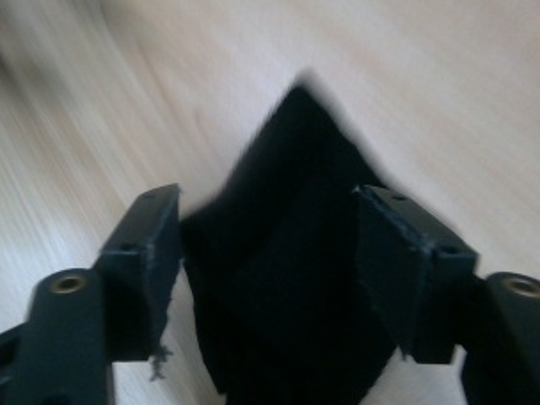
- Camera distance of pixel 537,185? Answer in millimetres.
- approximately 161 millimetres
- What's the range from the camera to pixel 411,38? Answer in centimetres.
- approximately 19.0 centimetres
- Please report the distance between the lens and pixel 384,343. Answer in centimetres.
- approximately 10.9 centimetres
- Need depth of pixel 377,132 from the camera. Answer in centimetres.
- approximately 16.6 centimetres
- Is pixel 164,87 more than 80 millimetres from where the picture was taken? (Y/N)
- Y
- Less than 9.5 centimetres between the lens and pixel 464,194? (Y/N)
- N
